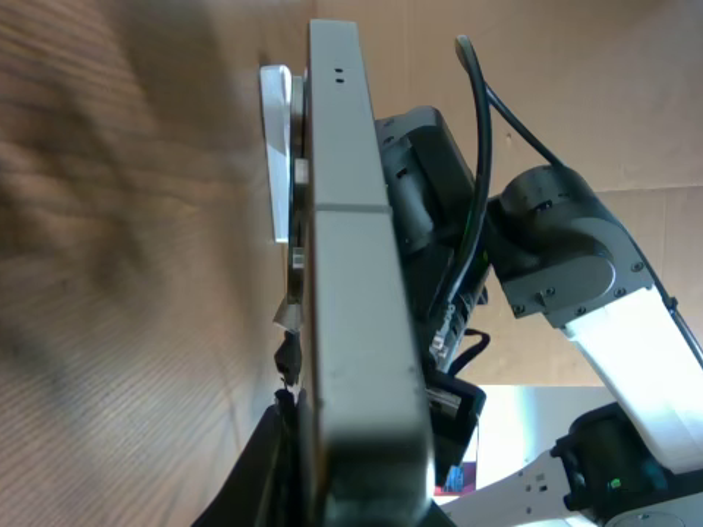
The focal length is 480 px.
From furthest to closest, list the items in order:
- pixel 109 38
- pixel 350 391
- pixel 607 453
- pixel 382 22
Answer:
pixel 382 22 > pixel 607 453 > pixel 109 38 > pixel 350 391

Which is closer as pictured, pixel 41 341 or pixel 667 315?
pixel 41 341

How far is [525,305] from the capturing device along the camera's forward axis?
25.9 centimetres

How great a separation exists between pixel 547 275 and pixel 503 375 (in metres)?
0.834

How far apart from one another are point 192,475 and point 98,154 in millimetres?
232

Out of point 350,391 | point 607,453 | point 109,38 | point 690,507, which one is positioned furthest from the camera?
point 607,453

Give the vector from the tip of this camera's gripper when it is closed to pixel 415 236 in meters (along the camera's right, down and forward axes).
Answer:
(0.037, -0.048, 0.159)

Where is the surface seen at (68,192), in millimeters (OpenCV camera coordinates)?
(-136, -34, 223)

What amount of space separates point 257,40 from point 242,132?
0.135 meters

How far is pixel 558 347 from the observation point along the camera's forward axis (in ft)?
3.239

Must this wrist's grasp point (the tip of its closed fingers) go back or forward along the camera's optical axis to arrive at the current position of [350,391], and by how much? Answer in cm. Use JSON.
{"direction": "back", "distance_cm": 3.9}

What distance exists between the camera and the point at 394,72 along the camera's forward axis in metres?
0.926

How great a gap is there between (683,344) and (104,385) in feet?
1.074

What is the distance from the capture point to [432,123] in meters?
0.240

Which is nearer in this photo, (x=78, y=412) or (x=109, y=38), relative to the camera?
(x=78, y=412)

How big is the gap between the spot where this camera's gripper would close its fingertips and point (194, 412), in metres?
0.286

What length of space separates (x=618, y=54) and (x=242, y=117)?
2.438 ft

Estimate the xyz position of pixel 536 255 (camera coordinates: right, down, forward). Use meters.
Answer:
(0.095, -0.004, 0.248)

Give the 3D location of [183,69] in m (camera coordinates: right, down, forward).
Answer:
(-0.126, -0.145, 0.351)

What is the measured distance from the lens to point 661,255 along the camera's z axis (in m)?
0.922

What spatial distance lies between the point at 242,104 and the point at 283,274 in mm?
224

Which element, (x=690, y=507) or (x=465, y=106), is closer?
(x=690, y=507)

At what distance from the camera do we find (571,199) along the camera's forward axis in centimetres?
25.1

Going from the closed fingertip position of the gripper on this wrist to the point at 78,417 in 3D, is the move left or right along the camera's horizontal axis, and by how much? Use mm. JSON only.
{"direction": "left", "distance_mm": 128}

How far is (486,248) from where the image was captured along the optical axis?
0.266m

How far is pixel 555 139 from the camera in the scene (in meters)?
0.906

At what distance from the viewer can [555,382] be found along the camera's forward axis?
100.5 centimetres
